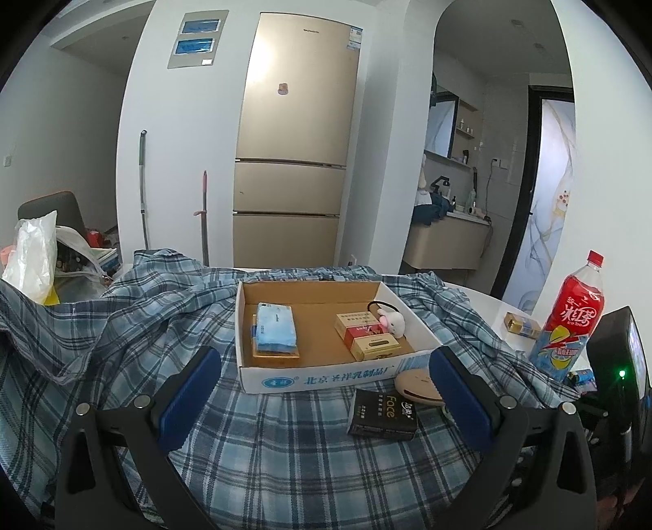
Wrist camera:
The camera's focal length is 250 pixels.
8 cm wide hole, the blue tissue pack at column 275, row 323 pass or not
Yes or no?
yes

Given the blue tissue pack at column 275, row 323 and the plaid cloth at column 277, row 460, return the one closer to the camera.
the plaid cloth

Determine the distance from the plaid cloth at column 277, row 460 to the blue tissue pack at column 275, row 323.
approximately 14.8 cm

